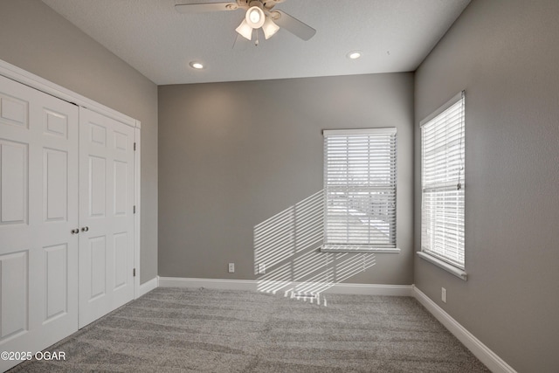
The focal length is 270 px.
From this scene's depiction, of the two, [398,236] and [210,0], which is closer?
[210,0]

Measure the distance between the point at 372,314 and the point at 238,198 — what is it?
6.85ft

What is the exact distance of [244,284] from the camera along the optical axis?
3594 millimetres

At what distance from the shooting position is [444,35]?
2.60 metres

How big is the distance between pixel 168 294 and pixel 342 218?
7.90 ft

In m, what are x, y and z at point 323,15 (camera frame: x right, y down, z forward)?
(0.38, -1.46, 2.31)

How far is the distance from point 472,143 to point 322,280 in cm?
228

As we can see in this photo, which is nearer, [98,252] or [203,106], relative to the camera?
[98,252]

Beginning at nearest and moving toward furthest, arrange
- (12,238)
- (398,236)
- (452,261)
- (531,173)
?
(531,173) → (12,238) → (452,261) → (398,236)

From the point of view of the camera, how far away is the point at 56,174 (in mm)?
2299

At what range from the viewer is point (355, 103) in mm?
3453

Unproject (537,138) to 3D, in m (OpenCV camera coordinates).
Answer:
(1.47, -0.27, 1.54)

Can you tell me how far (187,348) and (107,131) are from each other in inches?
89.8

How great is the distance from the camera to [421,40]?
2.69 metres

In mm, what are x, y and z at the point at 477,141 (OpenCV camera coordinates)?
(1515, -348, 2076)

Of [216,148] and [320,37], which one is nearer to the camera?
[320,37]

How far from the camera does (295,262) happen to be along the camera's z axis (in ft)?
11.5

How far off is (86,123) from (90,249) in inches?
48.0

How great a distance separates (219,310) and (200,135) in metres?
2.22

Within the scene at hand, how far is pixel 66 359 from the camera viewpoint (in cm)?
208

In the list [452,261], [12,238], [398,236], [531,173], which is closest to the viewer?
[531,173]

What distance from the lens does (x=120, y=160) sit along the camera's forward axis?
9.98 feet

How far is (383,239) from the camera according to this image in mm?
3393
